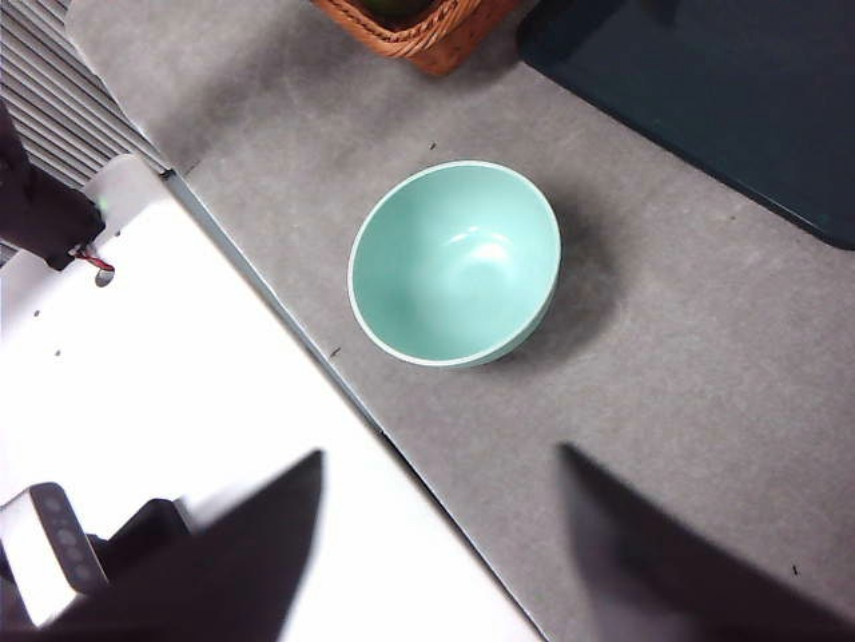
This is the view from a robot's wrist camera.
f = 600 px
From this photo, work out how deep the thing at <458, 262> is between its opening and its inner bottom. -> 5.2 centimeters
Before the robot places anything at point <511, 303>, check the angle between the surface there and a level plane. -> 16 degrees
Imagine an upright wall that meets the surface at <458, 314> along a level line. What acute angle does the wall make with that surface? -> 80 degrees
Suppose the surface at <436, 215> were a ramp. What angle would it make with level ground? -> 65 degrees
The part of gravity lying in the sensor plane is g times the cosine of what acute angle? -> 62 degrees
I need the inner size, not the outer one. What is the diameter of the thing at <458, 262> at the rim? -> 11.3 centimeters
